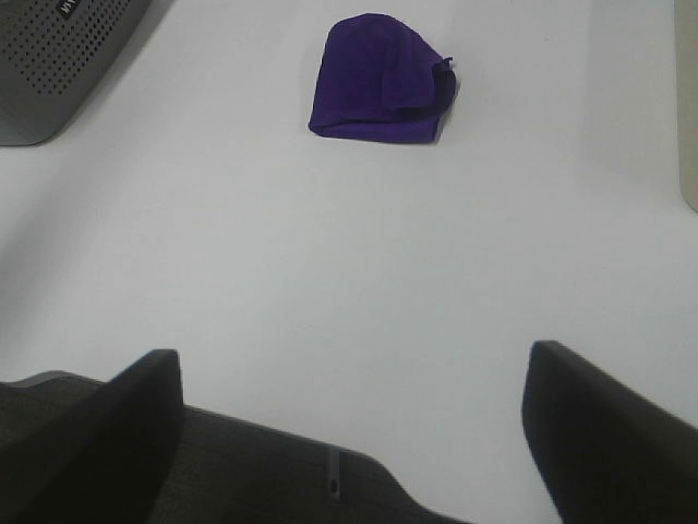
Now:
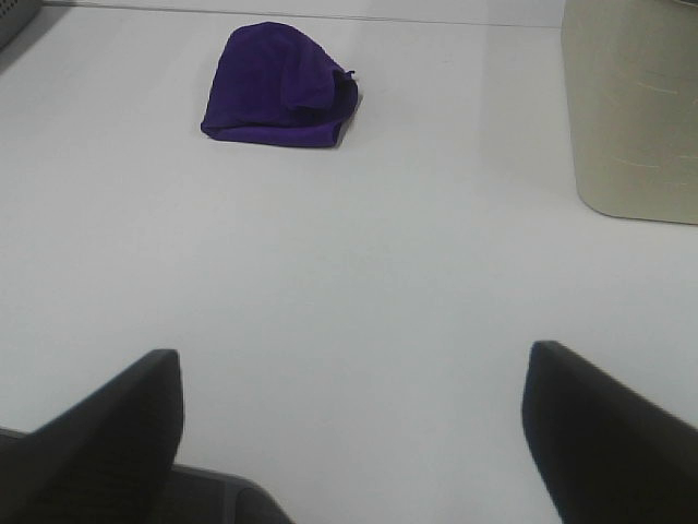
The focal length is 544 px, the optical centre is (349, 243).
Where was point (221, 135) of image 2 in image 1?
[327, 133]
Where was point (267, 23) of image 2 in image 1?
[367, 15]
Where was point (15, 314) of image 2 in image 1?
[171, 306]
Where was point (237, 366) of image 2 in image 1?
[353, 360]
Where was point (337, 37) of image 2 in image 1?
[434, 16]
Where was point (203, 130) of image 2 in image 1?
[310, 128]
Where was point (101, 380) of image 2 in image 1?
[245, 367]
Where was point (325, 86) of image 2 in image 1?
[425, 84]
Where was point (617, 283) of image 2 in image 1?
out of view
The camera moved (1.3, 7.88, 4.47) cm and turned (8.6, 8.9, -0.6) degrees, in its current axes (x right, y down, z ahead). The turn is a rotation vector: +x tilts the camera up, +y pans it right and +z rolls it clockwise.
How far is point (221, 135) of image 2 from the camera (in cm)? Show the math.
Match in image 1: (327, 133)
Lens distortion: small
Corrected for the turn = (327, 133) rotated by (-8.6, -8.9, 0.6) degrees = (243, 214)
Parallax in y = 214 - 135 = 79 px
Pixels from centre = 214 - 243 = -29 px
Depth = (focal length × move down - pixels from centre × move ahead) / parallax = (544 × 7.88 - (-29) × 4.47) / 79 = (4286.72 - (-129.63)) / 79 = 4416.35 / 79 = 55.9 cm
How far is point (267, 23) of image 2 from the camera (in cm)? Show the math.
Match in image 1: (367, 15)
Lens distortion: small
Corrected for the turn = (367, 15) rotated by (-8.6, -8.9, 0.6) degrees = (285, 105)
Parallax in y = 105 - 23 = 82 px
Pixels from centre = 105 - 243 = -138 px
Depth = (focal length × move down - pixels from centre × move ahead) / parallax = (544 × 7.88 - (-138) × 4.47) / 82 = (4286.72 - (-616.86)) / 82 = 4903.58 / 82 = 59.8 cm
